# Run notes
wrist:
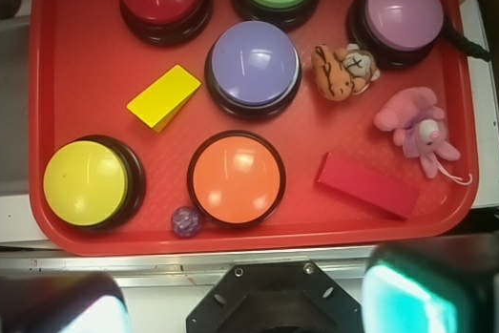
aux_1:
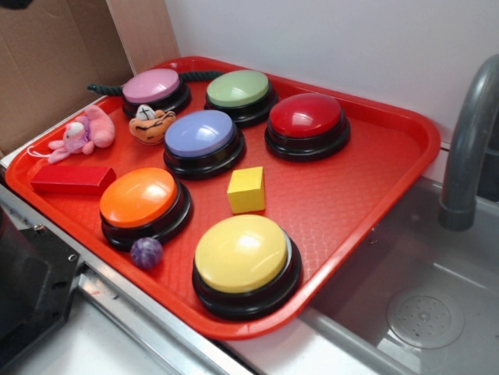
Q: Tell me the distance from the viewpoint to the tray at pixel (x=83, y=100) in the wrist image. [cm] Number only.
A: 29.0
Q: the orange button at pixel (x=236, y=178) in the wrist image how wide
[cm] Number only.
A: 8.1
